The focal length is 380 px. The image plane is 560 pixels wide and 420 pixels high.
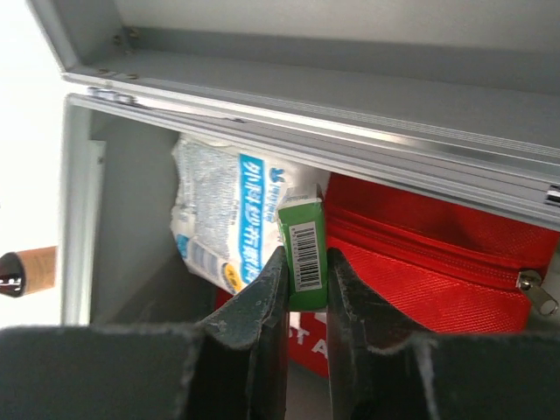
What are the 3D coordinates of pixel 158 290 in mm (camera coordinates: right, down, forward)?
(-80, 54, 258)

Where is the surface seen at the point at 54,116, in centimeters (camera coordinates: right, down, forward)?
(-24.9, -10.4, 44.0)

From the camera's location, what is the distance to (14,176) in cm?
51.3

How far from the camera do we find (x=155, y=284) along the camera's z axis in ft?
0.83

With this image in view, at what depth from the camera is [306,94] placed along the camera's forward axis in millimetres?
117

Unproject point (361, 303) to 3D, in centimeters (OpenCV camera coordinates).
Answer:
(2.0, 2.2, 8.8)

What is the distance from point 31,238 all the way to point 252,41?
476mm

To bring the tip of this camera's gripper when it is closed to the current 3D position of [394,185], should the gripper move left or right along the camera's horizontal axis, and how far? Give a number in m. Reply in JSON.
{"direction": "right", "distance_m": 0.018}

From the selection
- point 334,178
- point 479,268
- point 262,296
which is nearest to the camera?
point 262,296

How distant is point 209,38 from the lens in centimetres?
16.2

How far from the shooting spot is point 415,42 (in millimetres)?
111

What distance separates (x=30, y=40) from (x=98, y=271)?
38.2 centimetres

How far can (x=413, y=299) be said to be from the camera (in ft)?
0.57

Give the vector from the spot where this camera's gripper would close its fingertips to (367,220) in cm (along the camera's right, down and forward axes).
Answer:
(3.2, -1.2, 3.4)

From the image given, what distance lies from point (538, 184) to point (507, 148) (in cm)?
1.0

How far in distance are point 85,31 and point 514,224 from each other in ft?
0.69

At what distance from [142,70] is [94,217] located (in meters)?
0.08

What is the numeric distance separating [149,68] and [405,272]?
5.73 inches

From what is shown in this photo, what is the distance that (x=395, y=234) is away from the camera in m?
0.17

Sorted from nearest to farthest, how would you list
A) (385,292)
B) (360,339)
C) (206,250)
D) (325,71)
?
(360,339), (325,71), (385,292), (206,250)

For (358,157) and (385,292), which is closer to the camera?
(358,157)

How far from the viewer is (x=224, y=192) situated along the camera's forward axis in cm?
21.0

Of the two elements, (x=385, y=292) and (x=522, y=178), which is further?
(x=385, y=292)

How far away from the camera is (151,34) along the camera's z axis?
0.18 metres

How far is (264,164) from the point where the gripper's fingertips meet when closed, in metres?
0.06

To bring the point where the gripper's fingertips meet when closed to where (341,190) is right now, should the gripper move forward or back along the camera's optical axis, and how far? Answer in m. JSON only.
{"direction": "forward", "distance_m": 0.047}
